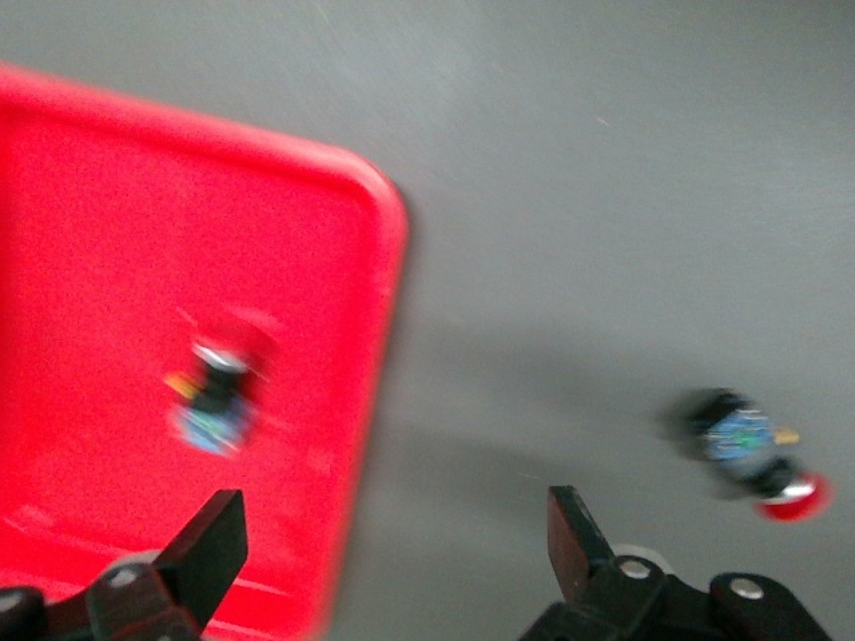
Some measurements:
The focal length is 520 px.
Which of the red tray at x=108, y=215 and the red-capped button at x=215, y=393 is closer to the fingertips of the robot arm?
the red-capped button

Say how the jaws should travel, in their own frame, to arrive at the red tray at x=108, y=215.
left by 18.9 cm, then up by 11.7 cm, then forward by 16.2 cm

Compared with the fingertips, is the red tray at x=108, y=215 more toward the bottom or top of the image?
top

